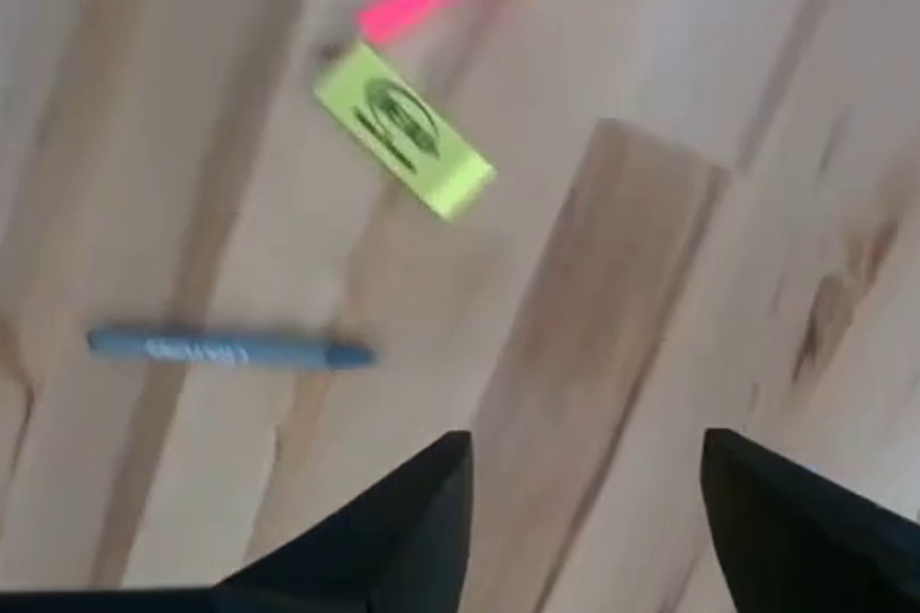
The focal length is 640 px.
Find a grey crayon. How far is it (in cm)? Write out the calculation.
Pixel: (229, 348)
Edge pixels: (87, 340), (375, 352)
Apparent span = √((375 - 87)² + (352 - 340)²) = 288 px
Actual span ≈ 9.0 cm
Distance from the camera = focal length · actual span / apparent span = 640 · 9.0 / 288 = 20.0 cm
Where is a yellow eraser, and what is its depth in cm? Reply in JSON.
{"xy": [402, 126], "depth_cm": 17.3}
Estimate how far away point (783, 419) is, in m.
0.183
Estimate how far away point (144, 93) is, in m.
0.181
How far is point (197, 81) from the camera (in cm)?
17.9
